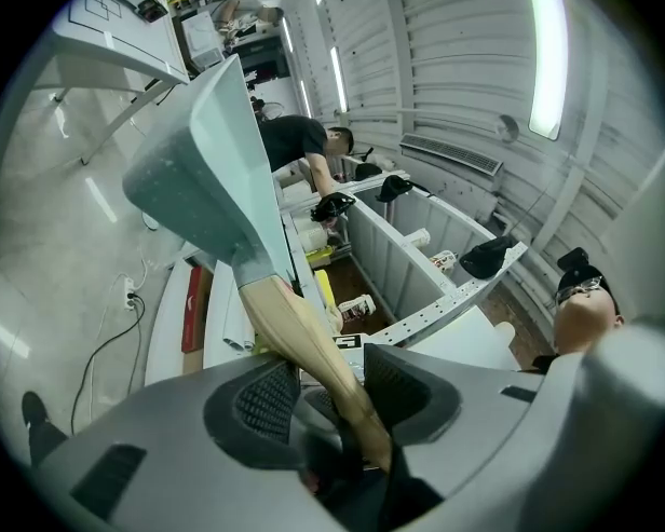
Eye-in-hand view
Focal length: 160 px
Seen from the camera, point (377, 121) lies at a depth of 2.20 m.
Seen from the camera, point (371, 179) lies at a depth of 1.12 m.
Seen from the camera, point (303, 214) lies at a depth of 1.09 m.
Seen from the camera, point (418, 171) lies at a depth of 1.74 m.
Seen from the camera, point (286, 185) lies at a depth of 1.39 m.
